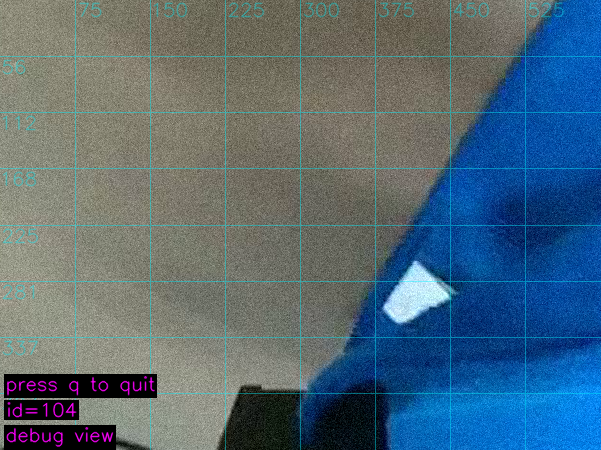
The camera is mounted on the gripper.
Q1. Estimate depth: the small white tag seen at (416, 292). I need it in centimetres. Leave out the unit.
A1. 22.1

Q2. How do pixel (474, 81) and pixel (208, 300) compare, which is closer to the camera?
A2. pixel (474, 81)

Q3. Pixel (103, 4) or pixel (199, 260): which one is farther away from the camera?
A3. pixel (199, 260)

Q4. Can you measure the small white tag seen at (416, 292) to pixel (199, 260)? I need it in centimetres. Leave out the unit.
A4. 6.8

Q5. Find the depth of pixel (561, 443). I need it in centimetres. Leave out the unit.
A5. 21.5

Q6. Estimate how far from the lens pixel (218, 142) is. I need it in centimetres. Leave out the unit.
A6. 21.3

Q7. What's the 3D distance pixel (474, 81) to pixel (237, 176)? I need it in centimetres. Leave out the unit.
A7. 7.3

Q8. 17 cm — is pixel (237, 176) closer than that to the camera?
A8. no

